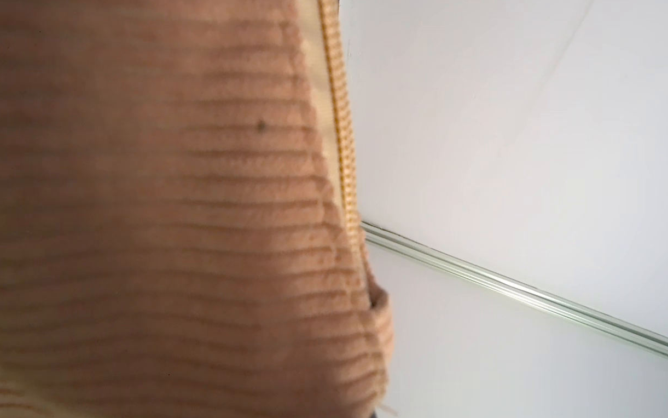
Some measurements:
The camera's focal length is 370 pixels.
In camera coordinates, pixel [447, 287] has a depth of 80.1 centimetres.
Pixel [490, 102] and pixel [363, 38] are 20.5 centimetres apart.
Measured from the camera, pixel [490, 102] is 52.5 centimetres away.
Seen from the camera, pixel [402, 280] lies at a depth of 80.3 centimetres.
